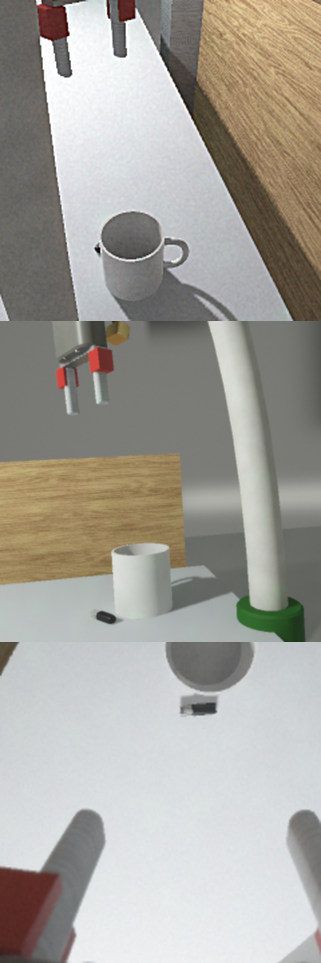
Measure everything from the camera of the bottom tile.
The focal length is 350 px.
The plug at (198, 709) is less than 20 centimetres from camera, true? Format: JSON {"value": false}
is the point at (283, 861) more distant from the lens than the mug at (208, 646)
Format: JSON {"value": true}
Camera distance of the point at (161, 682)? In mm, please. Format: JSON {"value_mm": 401}
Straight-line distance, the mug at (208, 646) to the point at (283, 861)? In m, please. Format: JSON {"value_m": 0.322}
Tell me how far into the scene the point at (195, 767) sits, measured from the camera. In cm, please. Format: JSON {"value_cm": 44.1}
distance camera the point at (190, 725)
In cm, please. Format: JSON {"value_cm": 41.9}
